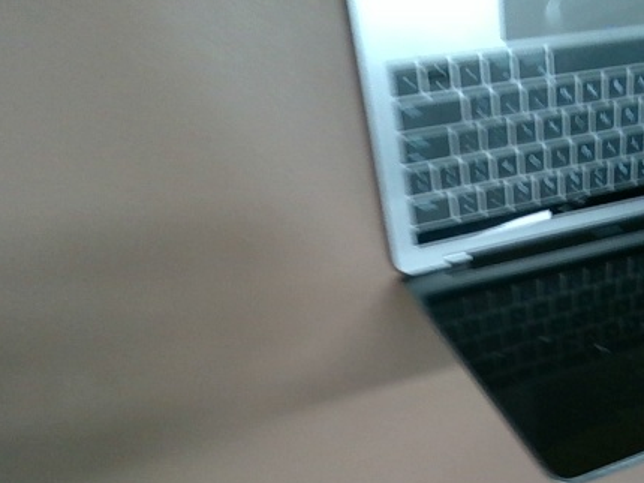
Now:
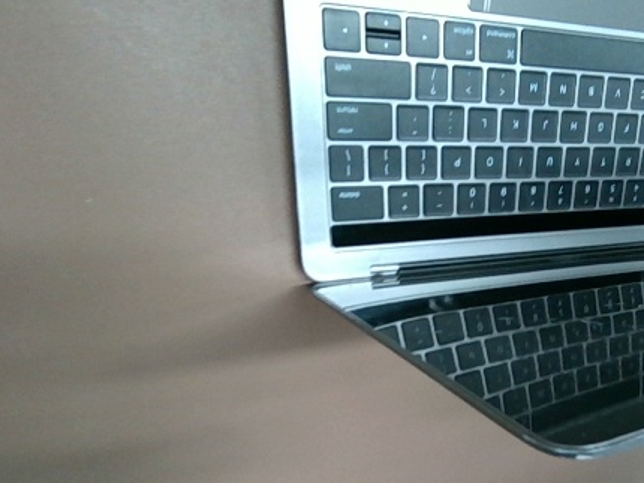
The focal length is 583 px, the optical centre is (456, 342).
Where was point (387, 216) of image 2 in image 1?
[454, 216]
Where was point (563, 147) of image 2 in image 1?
[595, 136]
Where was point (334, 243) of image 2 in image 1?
[416, 242]
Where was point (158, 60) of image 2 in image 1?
[275, 129]
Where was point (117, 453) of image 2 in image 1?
[275, 414]
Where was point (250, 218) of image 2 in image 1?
[350, 232]
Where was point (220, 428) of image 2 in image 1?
[345, 390]
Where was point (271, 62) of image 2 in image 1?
[353, 113]
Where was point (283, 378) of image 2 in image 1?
[387, 349]
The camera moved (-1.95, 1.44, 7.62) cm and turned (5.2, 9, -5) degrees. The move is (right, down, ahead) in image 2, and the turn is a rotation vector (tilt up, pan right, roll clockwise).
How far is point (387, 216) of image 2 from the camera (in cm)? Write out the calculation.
Same point in image 1: (454, 216)
Lens distortion: small
With the camera's turn undone = (454, 216) rotated by (-5.2, -9, 5) degrees = (371, 266)
Parallax in y = 266 - 216 = 50 px
Pixels from centre = 266 - 342 = -76 px
Depth = (focal length * move down - pixels from centre * move ahead) / parallax = (583 * 1.44 - (-76) * 7.62) / 50 = (839.52 - (-579.12)) / 50 = 1418.64 / 50 = 28.4 cm
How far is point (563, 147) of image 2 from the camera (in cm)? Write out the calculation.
Same point in image 1: (595, 136)
Lens distortion: small
With the camera's turn undone = (595, 136) rotated by (-5.2, -9, 5) degrees = (513, 207)
Parallax in y = 207 - 147 = 60 px
Pixels from centre = 207 - 342 = -135 px
Depth = (focal length * move down - pixels from centre * move ahead) / parallax = (583 * 1.44 - (-135) * 7.62) / 60 = (839.52 - (-1028.7)) / 60 = 1868.22 / 60 = 31.1 cm
